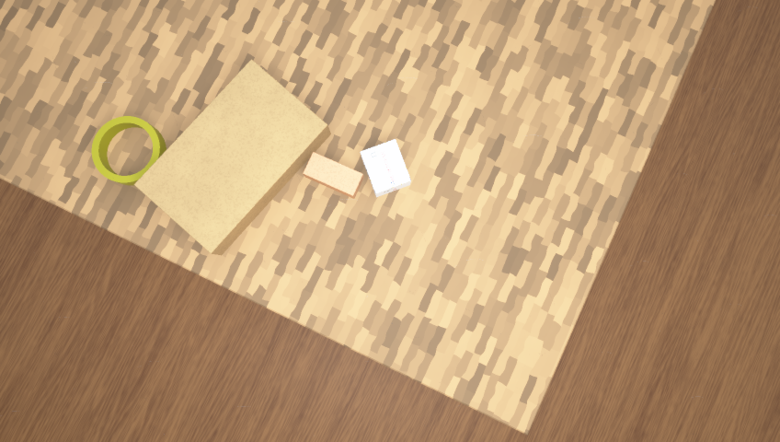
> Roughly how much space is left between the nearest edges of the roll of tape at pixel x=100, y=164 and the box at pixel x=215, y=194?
0.008 m
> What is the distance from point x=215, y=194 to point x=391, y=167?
0.240 m
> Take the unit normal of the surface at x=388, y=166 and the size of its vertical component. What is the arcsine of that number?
90°
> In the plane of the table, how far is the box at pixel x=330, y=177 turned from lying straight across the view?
24°
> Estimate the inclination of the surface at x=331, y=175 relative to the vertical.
90°
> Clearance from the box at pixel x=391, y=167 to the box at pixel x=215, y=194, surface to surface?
0.056 m
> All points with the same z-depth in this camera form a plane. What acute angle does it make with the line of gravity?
84°
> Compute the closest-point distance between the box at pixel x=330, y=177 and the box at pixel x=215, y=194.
0.005 m
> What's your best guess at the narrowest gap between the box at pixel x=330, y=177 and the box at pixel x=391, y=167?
0.006 m
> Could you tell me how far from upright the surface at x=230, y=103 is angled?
90°
